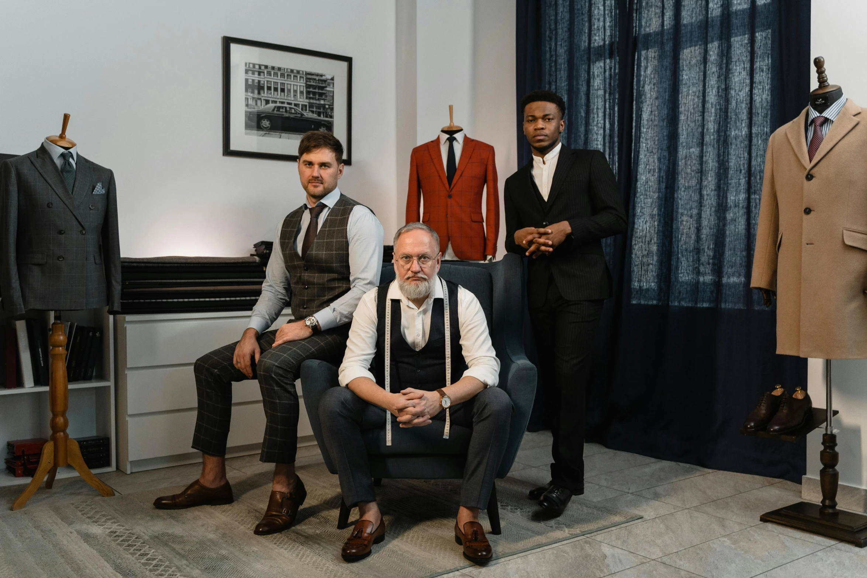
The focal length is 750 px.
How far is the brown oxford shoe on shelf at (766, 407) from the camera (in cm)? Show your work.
Endpoints: (780, 384), (749, 430)
Real size ≈ 19.9 cm
Size in the image = √((780 - 749)² + (430 - 384)²) = 55 px
Depth = focal length × real size / size in the image = 750 × 19.9 / 55 = 271.4 cm
